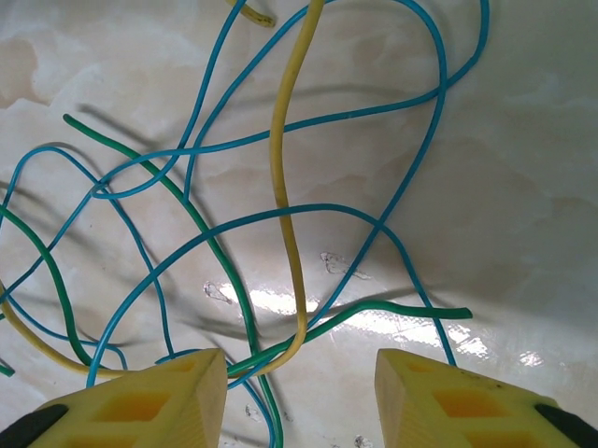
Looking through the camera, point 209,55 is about 123 millimeters away.
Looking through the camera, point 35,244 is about 165 millimeters away.
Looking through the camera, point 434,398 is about 68 millimeters away.
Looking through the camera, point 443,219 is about 110 millimeters away.
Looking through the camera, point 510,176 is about 101 millimeters away.
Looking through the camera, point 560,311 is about 105 millimeters away.
